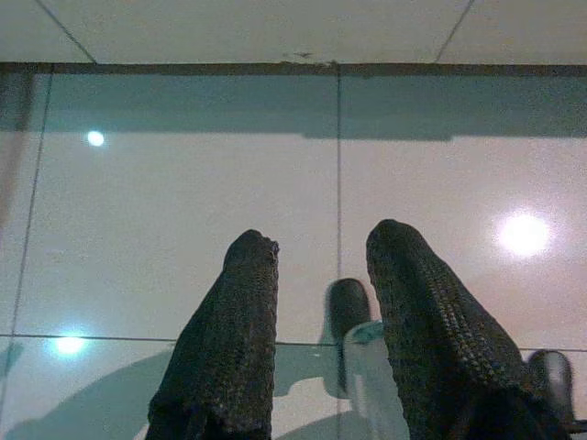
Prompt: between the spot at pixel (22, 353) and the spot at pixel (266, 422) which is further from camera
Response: The spot at pixel (22, 353).

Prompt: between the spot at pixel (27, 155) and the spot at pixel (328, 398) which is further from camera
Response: The spot at pixel (27, 155).

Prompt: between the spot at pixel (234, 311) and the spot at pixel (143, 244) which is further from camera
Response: The spot at pixel (143, 244).

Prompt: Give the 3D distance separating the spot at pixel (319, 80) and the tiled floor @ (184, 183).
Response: 32.1 centimeters.

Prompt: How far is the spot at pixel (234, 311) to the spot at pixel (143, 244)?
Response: 65.5 centimeters.

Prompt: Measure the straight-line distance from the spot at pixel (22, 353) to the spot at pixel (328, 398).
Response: 54.5 centimeters.

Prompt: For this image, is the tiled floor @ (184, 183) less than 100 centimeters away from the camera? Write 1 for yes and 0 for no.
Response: 1

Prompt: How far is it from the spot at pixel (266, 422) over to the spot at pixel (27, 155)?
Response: 83.7 centimeters.

